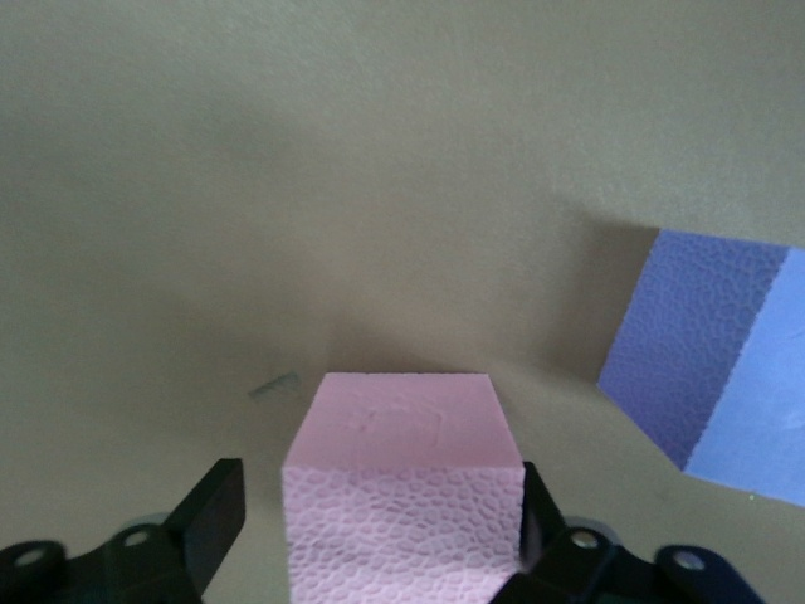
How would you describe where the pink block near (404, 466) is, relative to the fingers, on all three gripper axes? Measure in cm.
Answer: Right: 1.0 centimetres; up: 2.7 centimetres; back: 4.3 centimetres
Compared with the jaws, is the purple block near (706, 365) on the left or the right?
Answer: Right
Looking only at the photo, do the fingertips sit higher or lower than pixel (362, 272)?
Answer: Lower
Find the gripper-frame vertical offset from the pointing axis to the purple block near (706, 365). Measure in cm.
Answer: Up: 5.0 centimetres
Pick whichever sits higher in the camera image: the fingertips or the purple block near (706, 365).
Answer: The purple block near (706, 365)
